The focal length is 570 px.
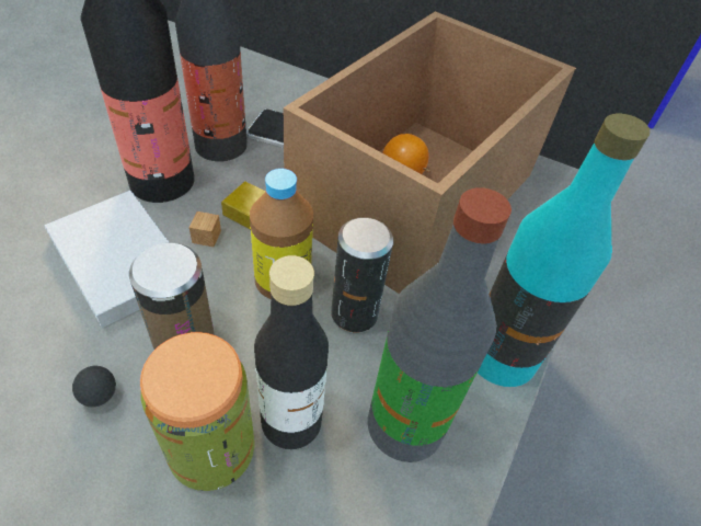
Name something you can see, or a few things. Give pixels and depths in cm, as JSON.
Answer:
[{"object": "ball", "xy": [93, 386], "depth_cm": 52.4}, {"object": "block", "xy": [205, 229], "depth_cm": 67.4}, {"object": "bottle", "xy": [559, 256], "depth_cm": 45.9}]

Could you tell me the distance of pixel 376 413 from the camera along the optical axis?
0.518 metres

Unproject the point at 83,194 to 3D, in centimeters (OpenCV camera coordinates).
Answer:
(-35.4, -9.1, 73.5)

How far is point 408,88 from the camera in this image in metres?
0.800

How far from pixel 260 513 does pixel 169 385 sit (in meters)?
0.166

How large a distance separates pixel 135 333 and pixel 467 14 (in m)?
0.711

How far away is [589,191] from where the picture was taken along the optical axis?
1.405ft

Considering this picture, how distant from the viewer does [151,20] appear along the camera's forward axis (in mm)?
571

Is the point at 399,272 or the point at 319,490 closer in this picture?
the point at 319,490

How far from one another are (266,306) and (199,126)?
0.922 feet

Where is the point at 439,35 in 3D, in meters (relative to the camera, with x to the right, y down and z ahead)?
(0.119, -0.306, 0.773)

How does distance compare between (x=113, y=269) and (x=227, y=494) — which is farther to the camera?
(x=113, y=269)

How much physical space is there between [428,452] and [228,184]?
439mm

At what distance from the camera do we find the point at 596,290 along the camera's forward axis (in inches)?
58.95

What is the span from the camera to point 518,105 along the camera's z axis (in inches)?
30.02

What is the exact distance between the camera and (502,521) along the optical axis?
1.105 meters

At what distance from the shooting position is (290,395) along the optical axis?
454 mm

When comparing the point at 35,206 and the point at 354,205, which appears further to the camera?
the point at 35,206
